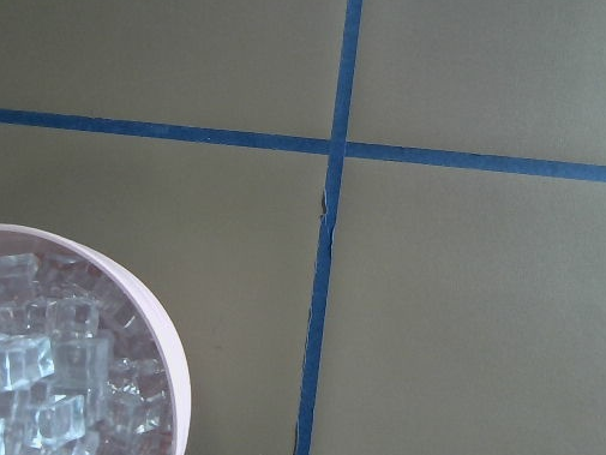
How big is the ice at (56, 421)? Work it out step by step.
Physical size ≈ 3.1 cm
Endpoints: (30, 421), (84, 421)
Size in pixels = 84 - 30 = 54 px
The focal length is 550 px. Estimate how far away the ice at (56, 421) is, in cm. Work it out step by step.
Depth = focal length * physical size / size in pixels = 550 * 3.1 / 54 = 31.6 cm
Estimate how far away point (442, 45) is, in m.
0.36
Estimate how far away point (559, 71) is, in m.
0.35
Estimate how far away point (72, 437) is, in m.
0.32
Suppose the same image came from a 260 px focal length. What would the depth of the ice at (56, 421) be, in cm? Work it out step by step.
Depth = focal length * physical size / size in pixels = 260 * 3.1 / 54 = 14.9 cm
